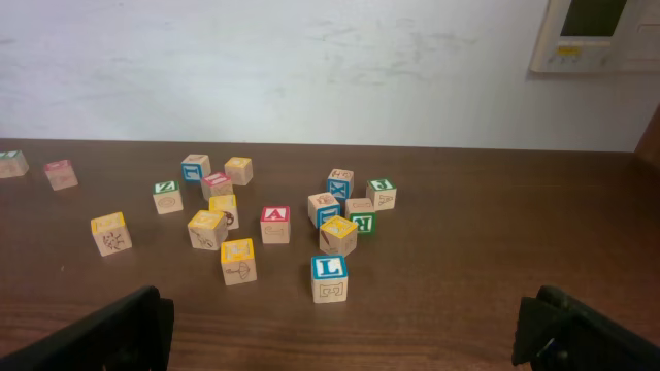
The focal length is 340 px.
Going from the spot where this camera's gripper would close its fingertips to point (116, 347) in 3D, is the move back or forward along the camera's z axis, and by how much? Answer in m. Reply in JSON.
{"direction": "back", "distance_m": 0.024}

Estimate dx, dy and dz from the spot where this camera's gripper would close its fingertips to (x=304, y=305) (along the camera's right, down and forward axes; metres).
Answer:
(-0.020, 0.075, 0.209)

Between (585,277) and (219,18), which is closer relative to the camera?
(585,277)

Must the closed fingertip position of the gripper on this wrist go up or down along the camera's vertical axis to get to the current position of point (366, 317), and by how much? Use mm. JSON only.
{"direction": "down", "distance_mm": 83}

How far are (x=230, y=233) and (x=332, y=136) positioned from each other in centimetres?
30.5

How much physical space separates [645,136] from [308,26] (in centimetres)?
64.6

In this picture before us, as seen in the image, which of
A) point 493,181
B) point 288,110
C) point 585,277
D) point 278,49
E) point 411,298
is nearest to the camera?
point 411,298

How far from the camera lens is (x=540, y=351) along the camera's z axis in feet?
0.270

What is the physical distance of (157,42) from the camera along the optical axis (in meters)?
0.556

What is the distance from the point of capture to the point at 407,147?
62.7 cm

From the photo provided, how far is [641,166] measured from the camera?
573 millimetres

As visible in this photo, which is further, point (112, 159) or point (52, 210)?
point (112, 159)

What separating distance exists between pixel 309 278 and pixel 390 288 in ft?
0.260

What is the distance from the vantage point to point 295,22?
53.9 cm

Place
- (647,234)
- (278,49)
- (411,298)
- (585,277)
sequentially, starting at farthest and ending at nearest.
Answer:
(278,49) → (647,234) → (585,277) → (411,298)

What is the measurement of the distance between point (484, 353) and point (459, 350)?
0.019 m

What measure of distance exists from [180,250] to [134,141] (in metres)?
0.372

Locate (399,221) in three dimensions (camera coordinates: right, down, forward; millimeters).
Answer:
(92, 46, 423)

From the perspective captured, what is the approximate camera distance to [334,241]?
35.0 cm

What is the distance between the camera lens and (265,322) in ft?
0.944

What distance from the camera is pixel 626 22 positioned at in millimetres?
527

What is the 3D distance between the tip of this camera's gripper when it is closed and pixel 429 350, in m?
0.213

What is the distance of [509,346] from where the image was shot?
0.883ft

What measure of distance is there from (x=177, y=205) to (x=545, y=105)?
629mm

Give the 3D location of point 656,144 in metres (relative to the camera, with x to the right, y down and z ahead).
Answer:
(0.585, -0.070, 0.590)

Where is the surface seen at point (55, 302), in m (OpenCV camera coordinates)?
(-0.249, 0.108, 0.303)
